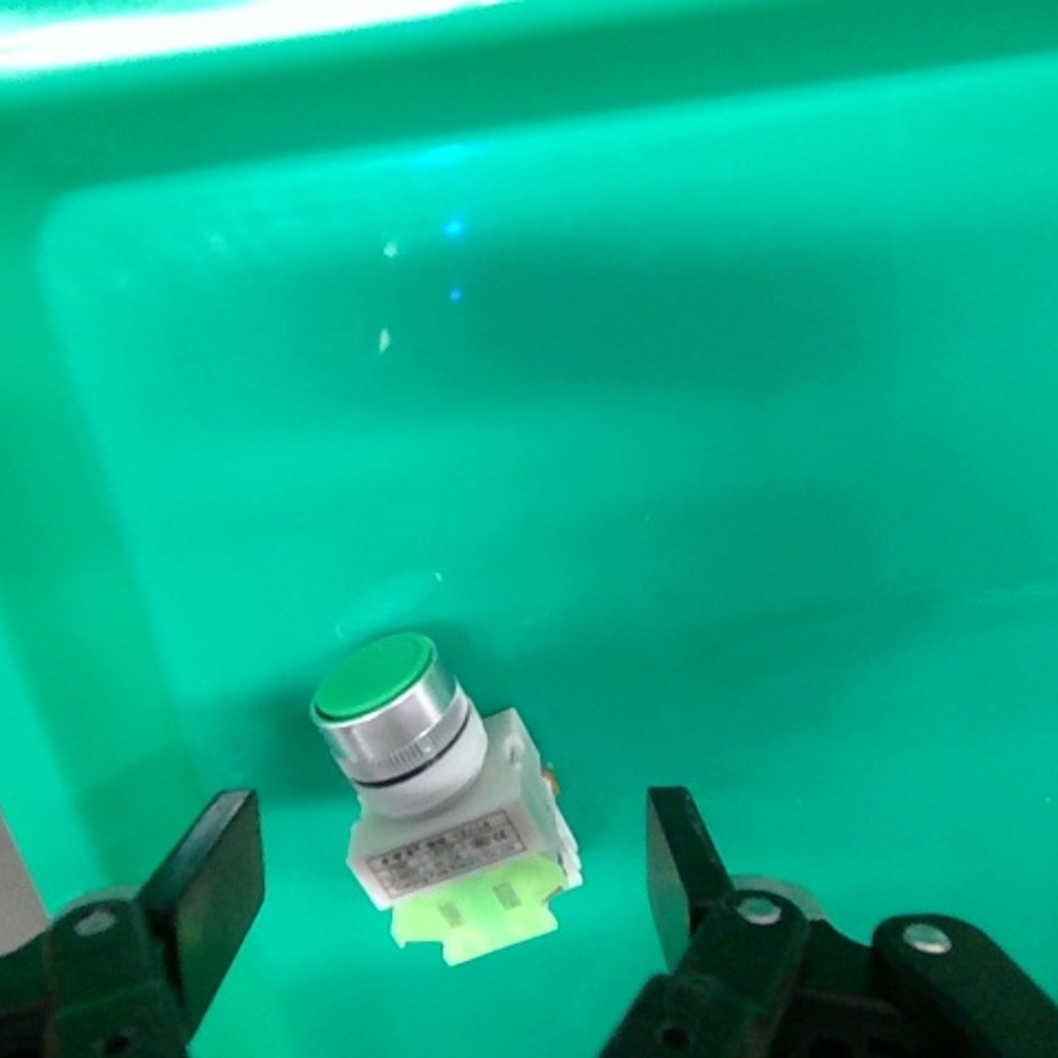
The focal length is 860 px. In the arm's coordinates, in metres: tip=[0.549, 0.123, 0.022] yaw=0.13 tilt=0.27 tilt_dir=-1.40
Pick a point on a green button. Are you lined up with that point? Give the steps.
Green button: at (386, 666)
Going straight down, the gripper lands at: (455, 861)
Gap right in the picture: about -0.013 m
Gap up in the picture: about 0.034 m
Picture right, in the arm's axes = (cos(yaw), sin(yaw)) = (cos(0.13), sin(0.13)) = (0.992, 0.130)
Picture up, in the arm's axes = (-sin(yaw), cos(yaw)) = (-0.130, 0.992)
Move = gap right * picture right + gap up * picture up = -0.013 * (0.992, 0.130) + 0.034 * (-0.130, 0.992) = (-0.017, 0.032) m
New position = tip + move = (0.549, 0.123) + (-0.017, 0.032) = (0.532, 0.155) m
Distance to move = sqrt((-0.017)^2 + 0.032^2) = 0.036 m
Lined up (within 0.02 m)? 0.036 >= 0.02, so no
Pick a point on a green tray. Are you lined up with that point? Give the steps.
Green tray: at (726, 364)
Going straight down, the gripper lands at: (455, 861)
Gap right in the picture: about 0.052 m
Gap up in the picture: about 0.090 m
Picture right, in the arm's axes = (cos(yaw), sin(yaw)) = (cos(0.13), sin(0.13)) = (0.992, 0.130)
Picture up, in the arm's axes = (-sin(yaw), cos(yaw)) = (-0.130, 0.992)
Move = gap right * picture right + gap up * picture up = 0.052 * (0.992, 0.130) + 0.090 * (-0.130, 0.992) = (0.040, 0.096) m
New position = tip + move = (0.549, 0.123) + (0.040, 0.096) = (0.589, 0.219) m
Distance to move = sqrt(0.040^2 + 0.096^2) = 0.104 m
Lined up (within 0.02 m)? 0.104 >= 0.02, so no
